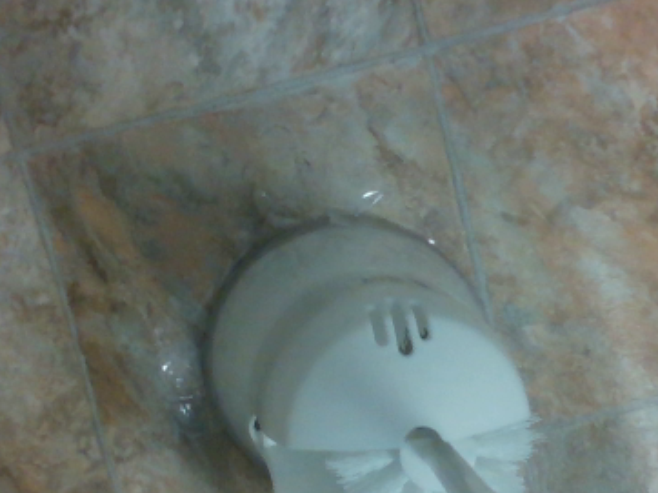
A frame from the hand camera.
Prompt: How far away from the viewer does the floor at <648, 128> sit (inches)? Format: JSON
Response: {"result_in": 21.5}

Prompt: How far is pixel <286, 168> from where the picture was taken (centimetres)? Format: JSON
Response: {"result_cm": 53.7}

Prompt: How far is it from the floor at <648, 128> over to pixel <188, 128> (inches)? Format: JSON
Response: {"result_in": 8.9}

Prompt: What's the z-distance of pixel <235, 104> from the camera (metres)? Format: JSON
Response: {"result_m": 0.532}

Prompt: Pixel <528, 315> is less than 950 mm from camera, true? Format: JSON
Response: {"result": true}

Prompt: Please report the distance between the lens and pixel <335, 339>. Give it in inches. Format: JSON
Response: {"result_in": 14.9}

